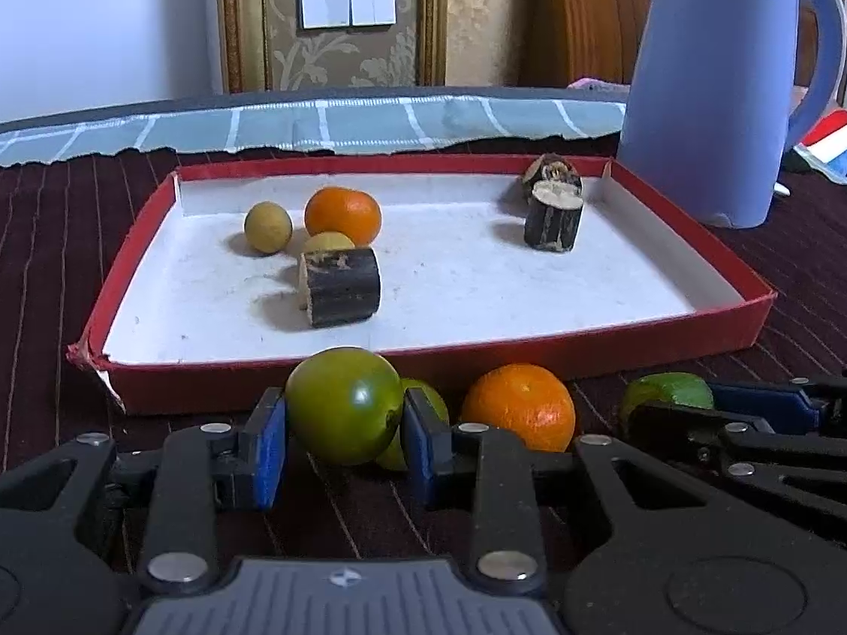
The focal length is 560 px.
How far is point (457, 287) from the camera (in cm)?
29.6
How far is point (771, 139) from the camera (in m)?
0.34
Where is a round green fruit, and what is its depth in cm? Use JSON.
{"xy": [342, 395], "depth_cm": 14.0}
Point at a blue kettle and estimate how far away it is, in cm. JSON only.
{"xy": [709, 121], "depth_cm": 34.6}
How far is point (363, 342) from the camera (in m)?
0.26
